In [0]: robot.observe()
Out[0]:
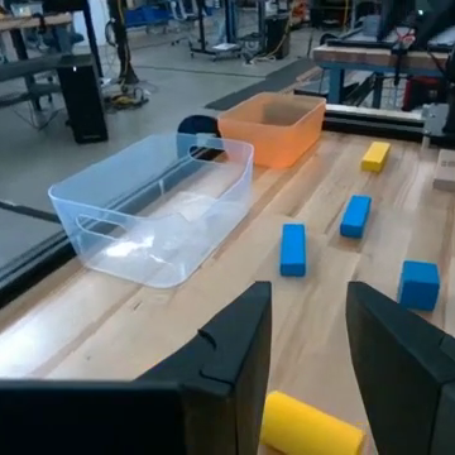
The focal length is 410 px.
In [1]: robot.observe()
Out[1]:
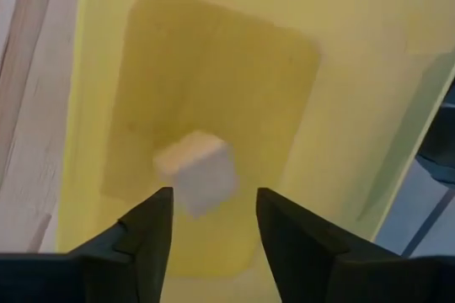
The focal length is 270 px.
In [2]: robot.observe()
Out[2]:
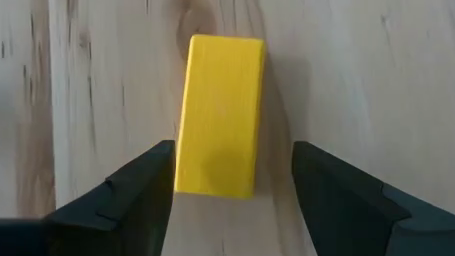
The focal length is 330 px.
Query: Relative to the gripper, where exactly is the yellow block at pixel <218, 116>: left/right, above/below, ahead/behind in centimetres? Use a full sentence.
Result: Getting the fingertips onto the yellow block at pixel <218, 116> requires moving 0.7 cm left, 1.1 cm up and 1.0 cm forward.
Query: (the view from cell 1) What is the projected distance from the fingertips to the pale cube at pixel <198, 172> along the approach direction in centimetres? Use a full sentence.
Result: Moving straight along its axis, the tool tip reaches the level of the pale cube at pixel <198, 172> after 2.0 cm.
